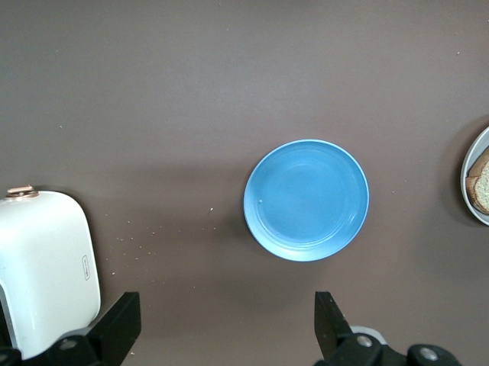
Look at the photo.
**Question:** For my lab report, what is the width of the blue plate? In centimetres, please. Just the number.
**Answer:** 19.8

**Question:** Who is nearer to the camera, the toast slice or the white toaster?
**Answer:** white toaster

